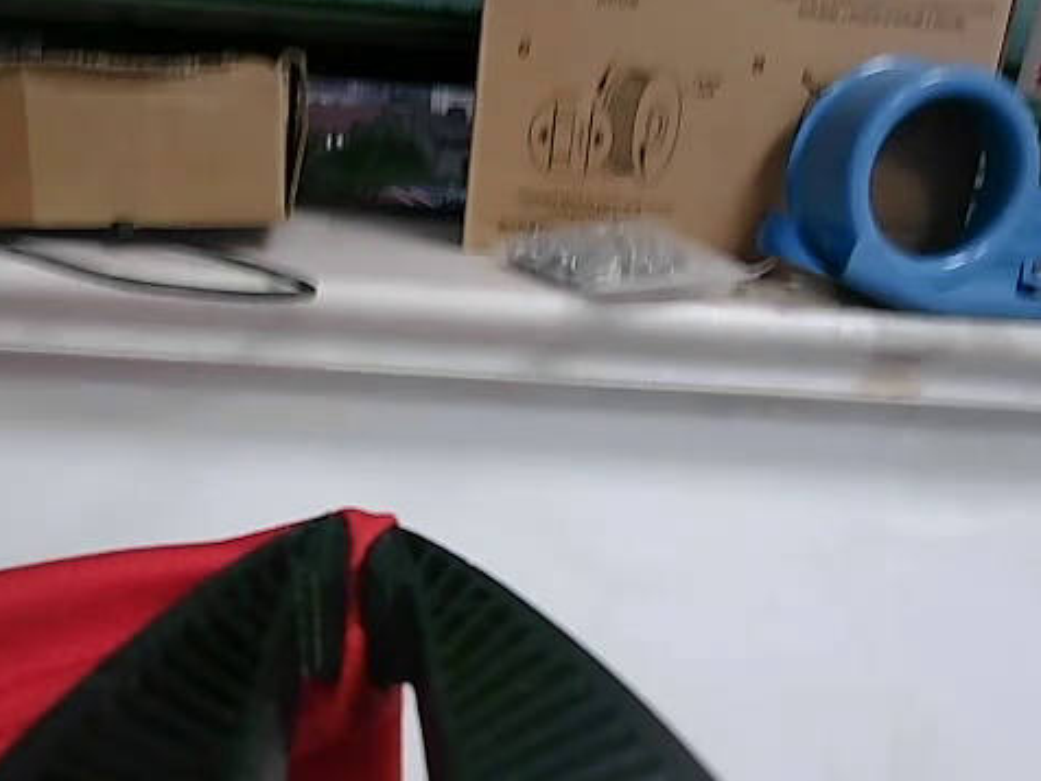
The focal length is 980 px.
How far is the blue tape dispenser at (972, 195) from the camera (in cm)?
33.1
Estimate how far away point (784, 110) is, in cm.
38.3
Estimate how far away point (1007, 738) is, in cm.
39.9
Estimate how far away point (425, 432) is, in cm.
34.5
